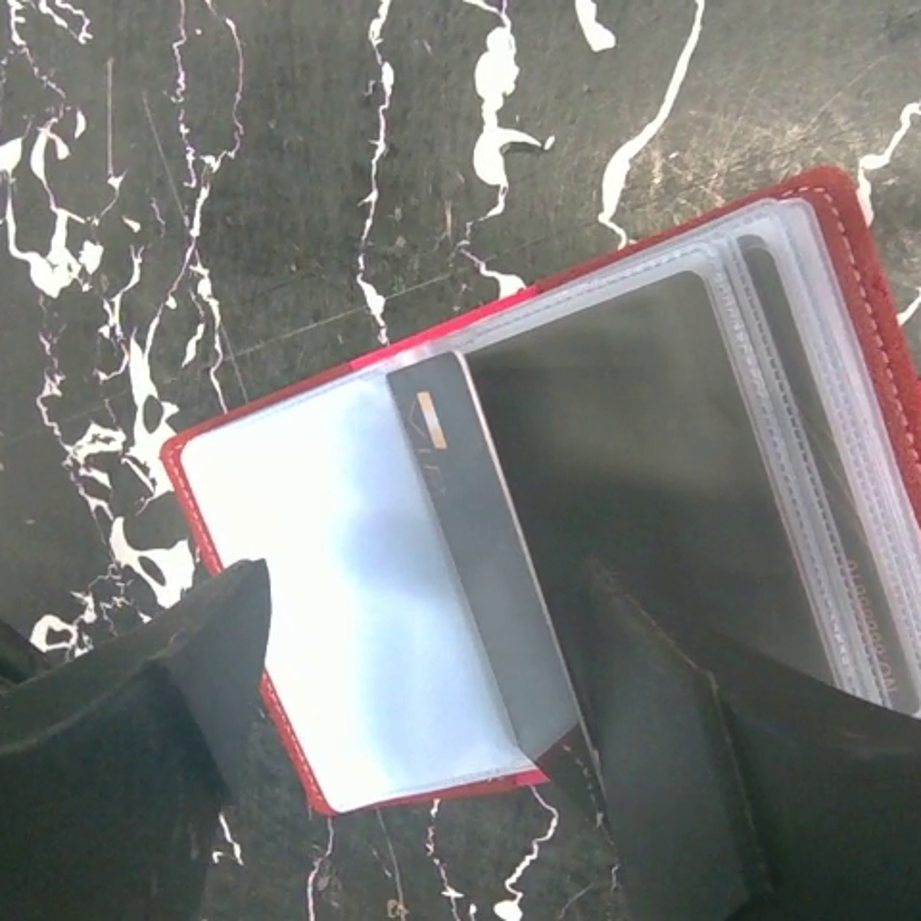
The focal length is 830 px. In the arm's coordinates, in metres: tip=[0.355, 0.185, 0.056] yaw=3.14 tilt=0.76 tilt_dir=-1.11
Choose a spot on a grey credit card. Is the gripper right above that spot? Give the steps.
Grey credit card: pixel (457, 497)
Where the gripper would land: (447, 526)
Error right in the picture ≈ 0.002 m
Error up in the picture ≈ 0.006 m
Picture right, in the arm's axes = (cos(yaw), sin(yaw)) = (cos(3.14), sin(3.14)) = (-1.000, 0.002)
Picture up, in the arm's axes = (-sin(yaw), cos(yaw)) = (-0.002, -1.000)
Move = error right * picture right + error up * picture up = 0.002 * (-1.000, 0.002) + 0.006 * (-0.002, -1.000) = (-0.002, -0.006) m
Target = tip + move = (0.355, 0.185) + (-0.002, -0.006) = (0.353, 0.179) m
Distance to move = sqrt((-0.002)^2 + (-0.006)^2) = 0.006 m
Lined up (within 0.02 m)? 0.006 < 0.02, so yes
